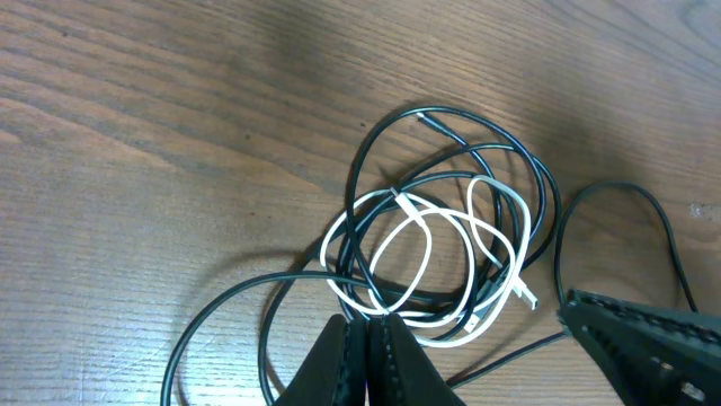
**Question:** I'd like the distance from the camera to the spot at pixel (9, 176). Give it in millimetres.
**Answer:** Roughly 186 mm.

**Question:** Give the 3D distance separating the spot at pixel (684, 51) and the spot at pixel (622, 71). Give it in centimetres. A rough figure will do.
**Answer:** That's roughly 11 cm.

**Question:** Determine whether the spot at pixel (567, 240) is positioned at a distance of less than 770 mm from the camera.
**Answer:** yes

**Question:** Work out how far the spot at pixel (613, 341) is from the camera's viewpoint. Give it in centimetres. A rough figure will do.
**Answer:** The spot at pixel (613, 341) sits about 19 cm away.

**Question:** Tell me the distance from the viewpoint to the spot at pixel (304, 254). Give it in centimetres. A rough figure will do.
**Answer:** Roughly 23 cm.

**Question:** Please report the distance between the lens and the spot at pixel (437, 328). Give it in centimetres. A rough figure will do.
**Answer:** Roughly 26 cm.

